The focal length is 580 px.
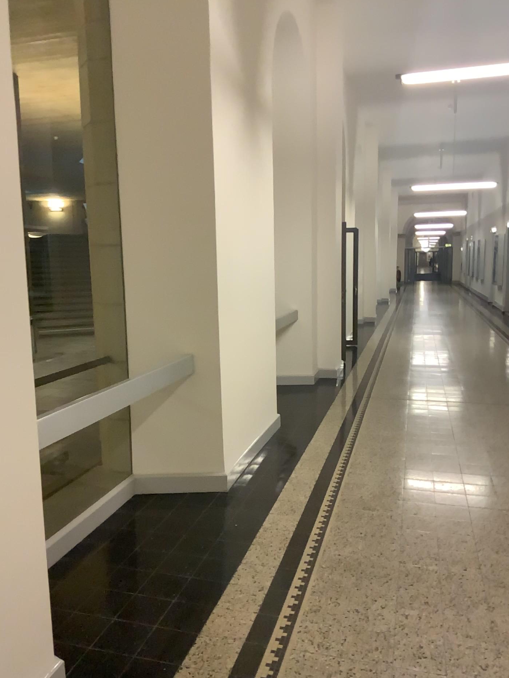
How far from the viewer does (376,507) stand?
144 inches

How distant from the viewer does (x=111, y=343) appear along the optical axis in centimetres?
398

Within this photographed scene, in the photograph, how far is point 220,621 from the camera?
253cm

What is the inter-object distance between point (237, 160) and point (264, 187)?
29.9 inches

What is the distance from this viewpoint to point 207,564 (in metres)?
3.00

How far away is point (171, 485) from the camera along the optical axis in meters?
3.98

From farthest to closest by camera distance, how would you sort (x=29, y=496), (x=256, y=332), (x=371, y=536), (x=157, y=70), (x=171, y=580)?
(x=256, y=332)
(x=157, y=70)
(x=371, y=536)
(x=171, y=580)
(x=29, y=496)

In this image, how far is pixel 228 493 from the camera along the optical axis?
3905 millimetres

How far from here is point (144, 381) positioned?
3140 mm

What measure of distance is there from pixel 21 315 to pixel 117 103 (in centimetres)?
225

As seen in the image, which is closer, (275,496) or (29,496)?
(29,496)

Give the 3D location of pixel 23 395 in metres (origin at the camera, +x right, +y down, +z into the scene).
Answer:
(-0.76, 0.19, 1.92)

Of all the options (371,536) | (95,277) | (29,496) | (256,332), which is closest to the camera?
(29,496)

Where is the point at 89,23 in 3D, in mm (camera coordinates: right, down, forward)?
(-1064, -2035, 3719)

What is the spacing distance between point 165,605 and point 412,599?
3.69ft

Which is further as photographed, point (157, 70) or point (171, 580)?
point (157, 70)

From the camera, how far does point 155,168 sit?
371 centimetres

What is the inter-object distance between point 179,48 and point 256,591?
316cm

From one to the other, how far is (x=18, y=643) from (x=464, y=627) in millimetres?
1772

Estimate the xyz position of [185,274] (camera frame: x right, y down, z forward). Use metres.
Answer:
(-0.46, -0.42, 3.83)

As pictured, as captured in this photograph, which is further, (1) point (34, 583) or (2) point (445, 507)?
(2) point (445, 507)

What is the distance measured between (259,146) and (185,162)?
133 cm

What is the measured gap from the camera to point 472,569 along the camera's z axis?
9.55 feet
